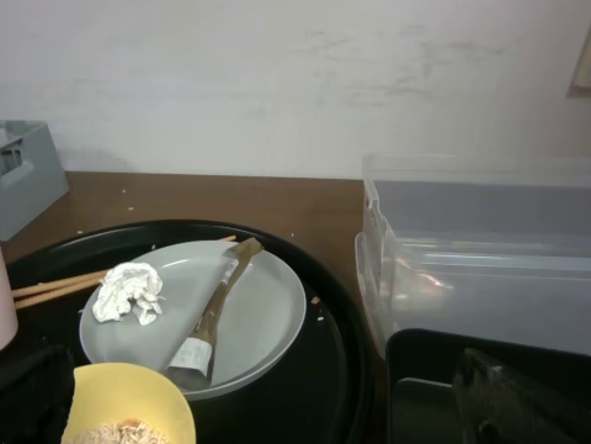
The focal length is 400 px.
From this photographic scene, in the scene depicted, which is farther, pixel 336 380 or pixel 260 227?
pixel 260 227

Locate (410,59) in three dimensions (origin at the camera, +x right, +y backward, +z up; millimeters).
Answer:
(154, -552, 219)

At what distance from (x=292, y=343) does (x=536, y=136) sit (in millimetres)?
499

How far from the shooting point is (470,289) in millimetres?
272

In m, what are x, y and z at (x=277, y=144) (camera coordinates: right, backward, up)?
(-0.029, -0.613, 0.118)

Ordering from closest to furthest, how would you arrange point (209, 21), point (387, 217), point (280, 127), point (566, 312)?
point (566, 312)
point (387, 217)
point (209, 21)
point (280, 127)

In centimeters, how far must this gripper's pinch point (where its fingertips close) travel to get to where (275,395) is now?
20.6

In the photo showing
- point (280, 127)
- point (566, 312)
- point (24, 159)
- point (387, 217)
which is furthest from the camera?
point (280, 127)

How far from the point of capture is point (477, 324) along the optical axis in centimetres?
28.9

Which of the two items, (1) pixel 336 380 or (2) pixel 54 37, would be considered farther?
(2) pixel 54 37

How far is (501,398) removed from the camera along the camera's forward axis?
8.0cm

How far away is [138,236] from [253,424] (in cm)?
26.7

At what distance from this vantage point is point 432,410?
0.280m

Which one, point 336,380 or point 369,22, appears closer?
point 336,380

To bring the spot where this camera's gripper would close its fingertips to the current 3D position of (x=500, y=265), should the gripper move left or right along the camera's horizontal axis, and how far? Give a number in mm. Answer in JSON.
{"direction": "right", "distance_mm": 137}

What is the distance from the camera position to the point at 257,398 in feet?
0.914

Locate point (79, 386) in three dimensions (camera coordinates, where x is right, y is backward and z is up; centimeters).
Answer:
(-13.4, -23.6, -10.2)

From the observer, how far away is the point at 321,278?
0.379 metres

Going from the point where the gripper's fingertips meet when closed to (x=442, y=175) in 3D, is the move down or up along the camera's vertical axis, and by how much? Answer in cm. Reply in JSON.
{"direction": "up", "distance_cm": 8.3}

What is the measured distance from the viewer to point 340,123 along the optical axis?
59.6 cm

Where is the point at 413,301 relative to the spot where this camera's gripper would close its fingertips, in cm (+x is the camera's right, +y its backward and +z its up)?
(9.0, -19.2, -2.1)

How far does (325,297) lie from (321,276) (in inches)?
0.86

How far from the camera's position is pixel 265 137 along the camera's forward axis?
60.7cm

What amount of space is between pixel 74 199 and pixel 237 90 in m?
0.283

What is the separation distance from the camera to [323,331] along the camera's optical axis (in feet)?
1.103

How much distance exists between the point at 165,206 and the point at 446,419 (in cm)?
41.1

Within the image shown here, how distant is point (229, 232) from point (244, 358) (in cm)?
17.2
